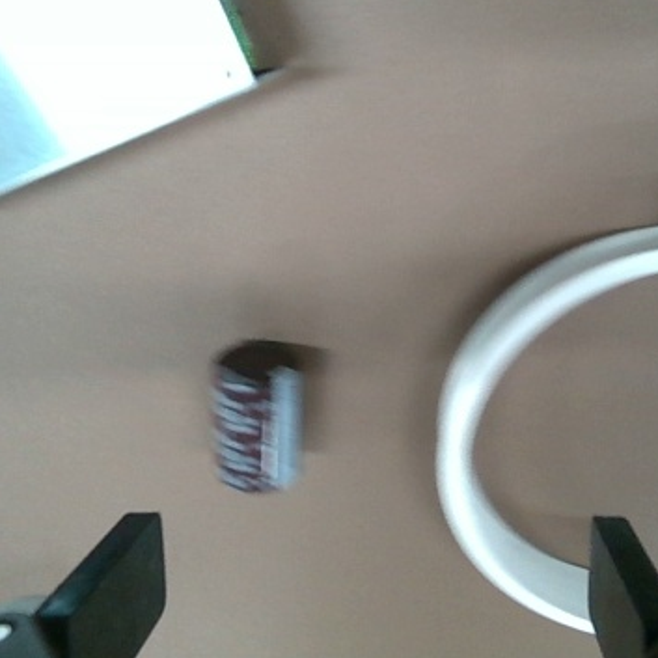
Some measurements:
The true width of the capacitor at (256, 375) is 1.2 in.
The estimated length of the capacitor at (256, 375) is 2.1 in.
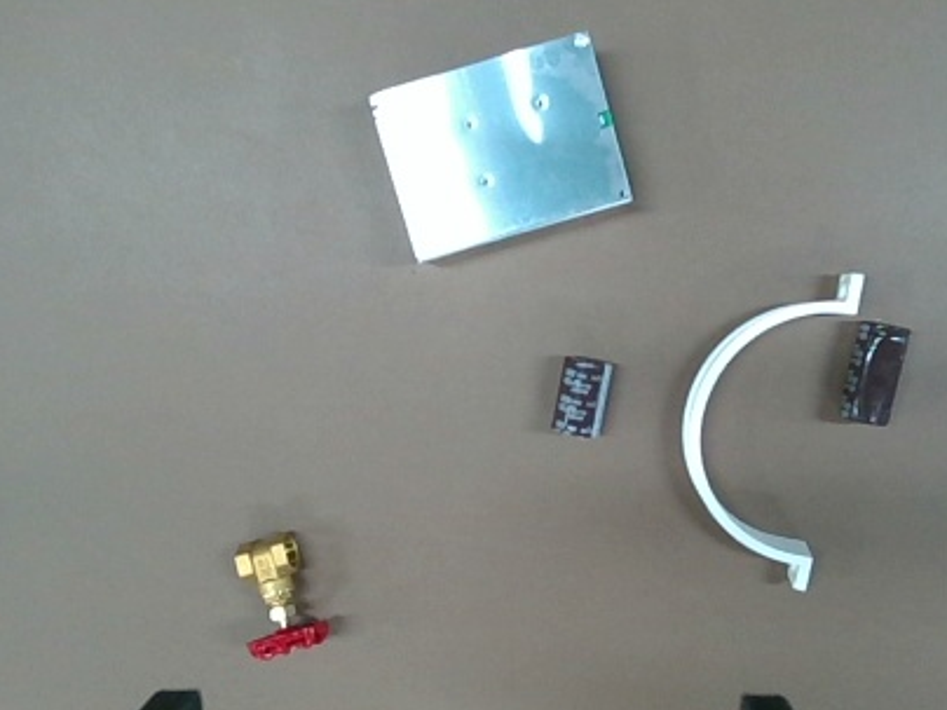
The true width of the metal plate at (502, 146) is 5.1 in.
